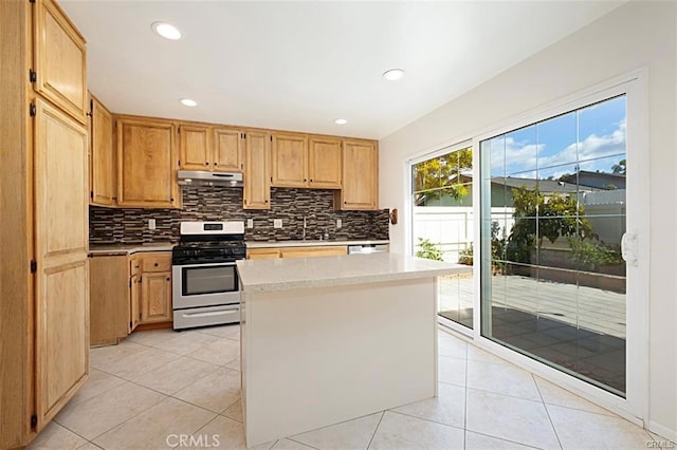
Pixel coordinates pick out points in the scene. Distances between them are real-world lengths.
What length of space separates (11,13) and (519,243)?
336cm

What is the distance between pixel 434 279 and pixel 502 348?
118 cm

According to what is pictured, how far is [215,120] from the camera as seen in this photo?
148 inches

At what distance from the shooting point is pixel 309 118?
371cm

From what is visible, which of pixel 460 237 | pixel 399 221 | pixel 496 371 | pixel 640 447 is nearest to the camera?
pixel 640 447

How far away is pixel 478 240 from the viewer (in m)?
2.88

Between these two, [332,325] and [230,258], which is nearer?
[332,325]

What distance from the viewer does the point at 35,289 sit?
1.54 metres

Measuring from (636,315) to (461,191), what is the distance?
5.60 ft

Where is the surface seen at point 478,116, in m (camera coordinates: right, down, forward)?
(1.24, -0.96, 2.80)

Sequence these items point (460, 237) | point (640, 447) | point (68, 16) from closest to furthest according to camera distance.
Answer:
point (640, 447), point (68, 16), point (460, 237)

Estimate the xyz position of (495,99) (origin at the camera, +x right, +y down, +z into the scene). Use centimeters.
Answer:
(130, -104, 262)

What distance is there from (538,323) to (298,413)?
191 cm

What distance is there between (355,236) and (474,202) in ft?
7.11

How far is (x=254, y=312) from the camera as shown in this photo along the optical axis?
157 centimetres

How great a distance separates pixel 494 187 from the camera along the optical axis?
2787 millimetres

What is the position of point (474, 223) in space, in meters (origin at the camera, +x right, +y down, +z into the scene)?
(1.25, -0.01, 2.92)

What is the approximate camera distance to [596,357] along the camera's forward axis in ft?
6.67

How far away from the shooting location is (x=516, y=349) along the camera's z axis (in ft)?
8.34

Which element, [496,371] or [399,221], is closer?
[496,371]

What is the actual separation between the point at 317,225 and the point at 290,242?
68cm

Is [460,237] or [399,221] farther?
[399,221]

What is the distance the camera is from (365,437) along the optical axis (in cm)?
164
